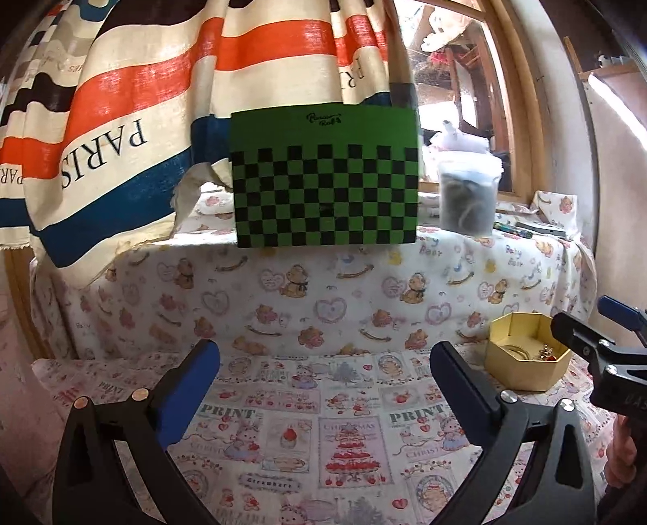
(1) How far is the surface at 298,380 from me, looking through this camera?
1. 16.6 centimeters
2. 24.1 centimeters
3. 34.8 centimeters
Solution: 2
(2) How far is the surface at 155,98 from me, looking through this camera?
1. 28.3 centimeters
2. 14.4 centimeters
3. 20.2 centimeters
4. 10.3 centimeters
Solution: 3
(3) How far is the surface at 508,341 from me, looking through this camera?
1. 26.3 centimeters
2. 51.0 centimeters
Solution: 1
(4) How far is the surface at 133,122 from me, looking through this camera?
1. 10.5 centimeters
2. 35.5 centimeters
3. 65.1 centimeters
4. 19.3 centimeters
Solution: 4
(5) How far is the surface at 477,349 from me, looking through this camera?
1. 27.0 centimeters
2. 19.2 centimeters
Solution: 1
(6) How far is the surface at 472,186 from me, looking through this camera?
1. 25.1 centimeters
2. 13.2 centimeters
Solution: 1
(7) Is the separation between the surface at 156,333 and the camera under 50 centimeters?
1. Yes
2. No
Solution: 1
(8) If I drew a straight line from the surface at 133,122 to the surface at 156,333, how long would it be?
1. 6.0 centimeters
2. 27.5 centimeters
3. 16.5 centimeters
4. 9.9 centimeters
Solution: 2
